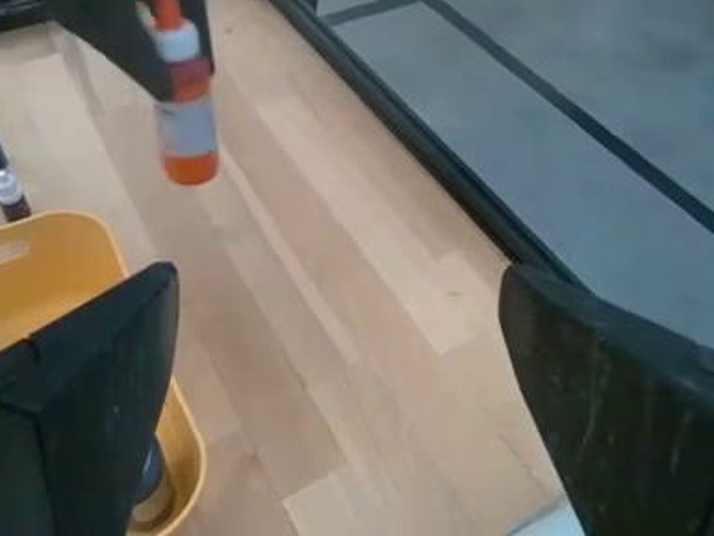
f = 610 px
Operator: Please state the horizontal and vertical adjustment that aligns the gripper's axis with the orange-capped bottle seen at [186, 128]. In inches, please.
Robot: Left by 2.6 in, down by 1.0 in.
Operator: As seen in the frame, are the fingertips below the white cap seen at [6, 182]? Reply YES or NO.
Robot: YES.
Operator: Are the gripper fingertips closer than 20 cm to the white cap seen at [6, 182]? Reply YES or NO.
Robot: NO.
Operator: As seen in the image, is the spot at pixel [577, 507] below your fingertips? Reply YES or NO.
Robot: YES.
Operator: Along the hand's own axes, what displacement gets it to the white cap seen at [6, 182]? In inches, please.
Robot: Left by 8.8 in, down by 3.6 in, forward by 13.5 in.
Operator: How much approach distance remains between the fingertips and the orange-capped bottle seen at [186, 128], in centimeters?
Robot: Approx. 23.9 cm.
